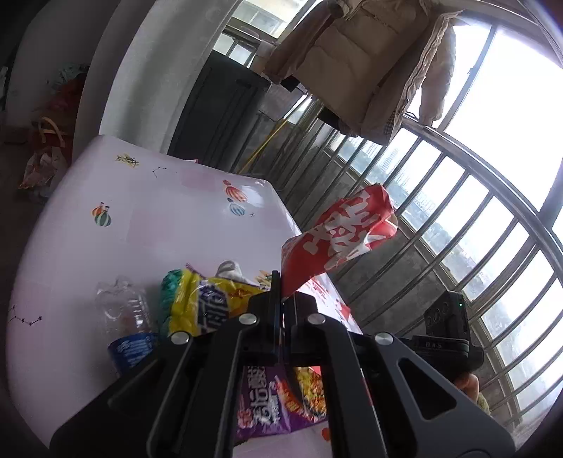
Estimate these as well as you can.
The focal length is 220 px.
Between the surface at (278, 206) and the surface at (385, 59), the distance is 73 cm.
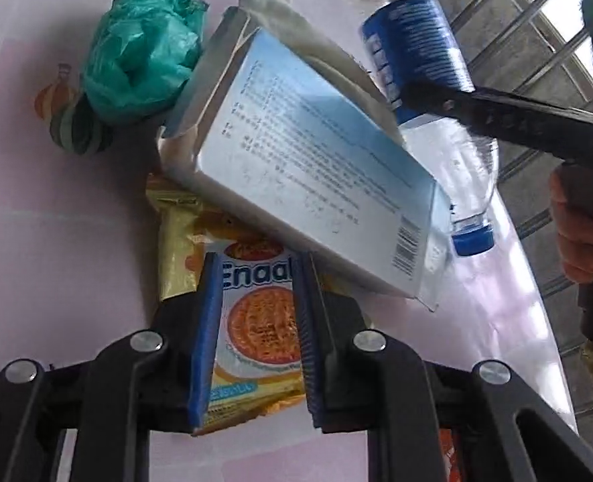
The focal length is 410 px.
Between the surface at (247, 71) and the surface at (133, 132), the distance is 7 cm.
